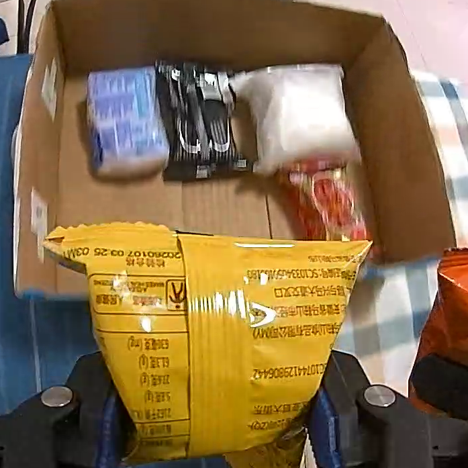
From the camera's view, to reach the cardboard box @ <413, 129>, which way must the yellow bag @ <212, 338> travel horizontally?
right
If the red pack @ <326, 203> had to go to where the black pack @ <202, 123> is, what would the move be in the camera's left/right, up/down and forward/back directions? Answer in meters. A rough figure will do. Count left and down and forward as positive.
[0.11, -0.08, 0.02]
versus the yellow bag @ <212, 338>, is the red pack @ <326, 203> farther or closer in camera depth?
farther
